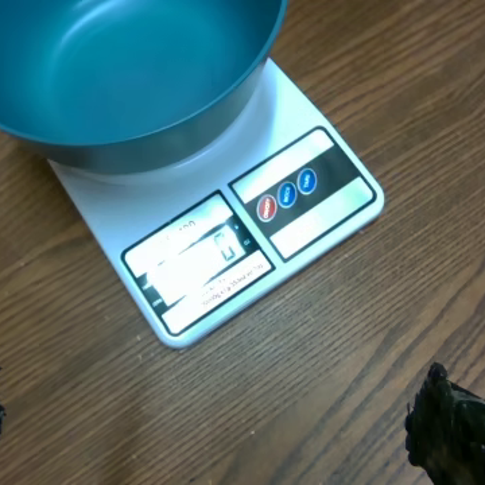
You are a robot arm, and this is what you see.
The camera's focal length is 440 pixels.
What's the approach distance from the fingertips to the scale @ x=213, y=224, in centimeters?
15.7 centimeters.
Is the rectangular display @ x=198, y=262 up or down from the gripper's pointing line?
Down.
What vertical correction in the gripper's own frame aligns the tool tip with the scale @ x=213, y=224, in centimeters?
Down: 2.7 centimeters.
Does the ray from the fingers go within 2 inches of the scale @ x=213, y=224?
Yes.
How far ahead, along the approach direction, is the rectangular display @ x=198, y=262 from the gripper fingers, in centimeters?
14.3 centimeters.
